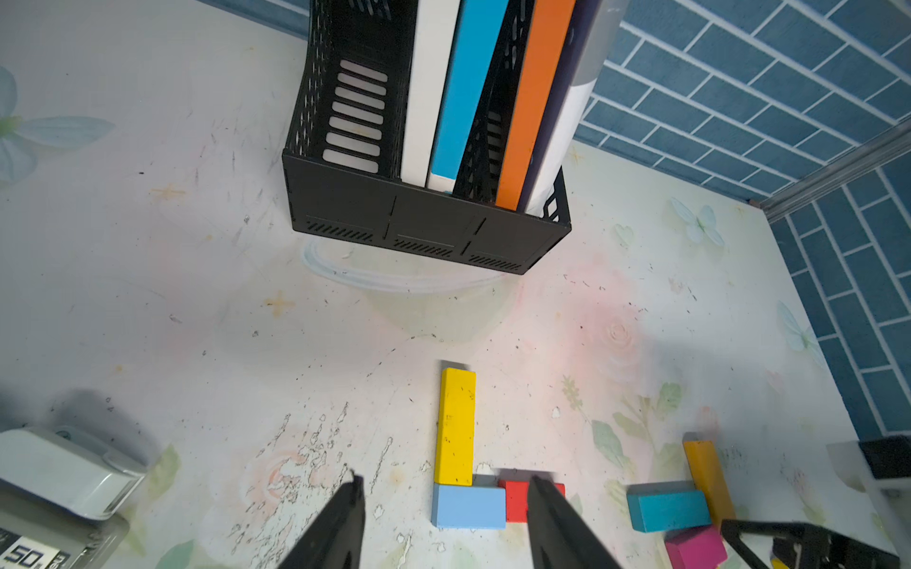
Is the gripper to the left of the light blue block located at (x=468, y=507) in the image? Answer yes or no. Yes.
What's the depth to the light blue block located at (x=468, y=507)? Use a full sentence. The light blue block located at (x=468, y=507) is at a depth of 25.7 cm.
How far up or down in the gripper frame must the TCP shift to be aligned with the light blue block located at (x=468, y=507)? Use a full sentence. Viewed through the wrist-mounted camera, the light blue block located at (x=468, y=507) is displaced vertically from the gripper's boresight by 16.9 cm down.
